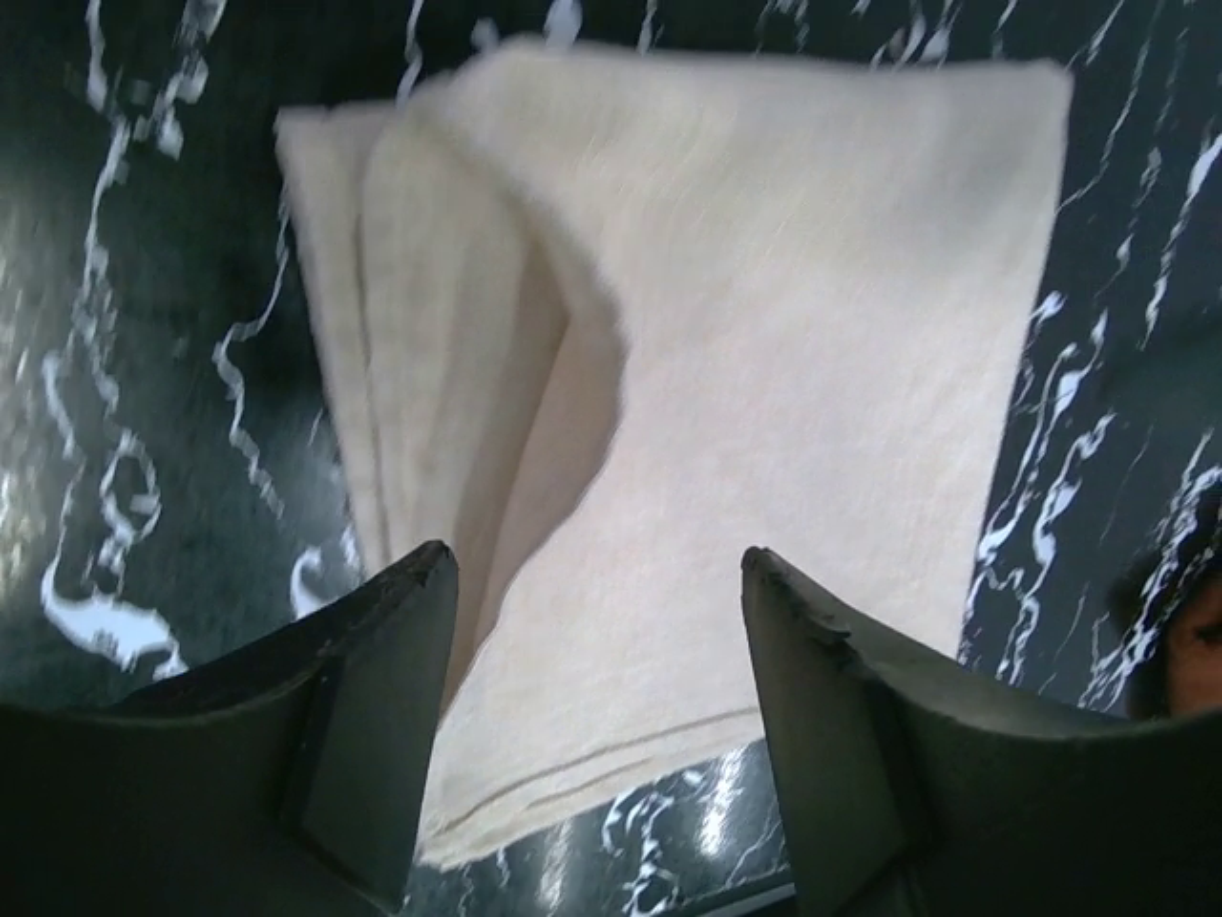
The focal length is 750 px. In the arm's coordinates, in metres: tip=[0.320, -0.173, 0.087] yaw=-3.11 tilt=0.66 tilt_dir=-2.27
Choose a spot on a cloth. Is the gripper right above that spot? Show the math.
Cloth: at (659, 314)
Where the gripper would land: (482, 441)
Error right in the image ≈ 0.056 m
Error up in the image ≈ 0.032 m
Image right, in the arm's axes = (cos(yaw), sin(yaw)) = (cos(-3.11), sin(-3.11)) = (-1.000, -0.032)
Image up, in the arm's axes = (-sin(yaw), cos(yaw)) = (0.032, -1.000)
Move = error right * image right + error up * image up = 0.056 * (-1.000, -0.032) + 0.032 * (0.032, -1.000) = (-0.055, -0.034) m
Goal = tip + move = (0.320, -0.173) + (-0.055, -0.034) = (0.265, -0.207) m
Length of the move = sqrt((-0.055)^2 + (-0.034)^2) = 0.065 m
Lined up (within 0.02 m)? 0.065 >= 0.02, so no
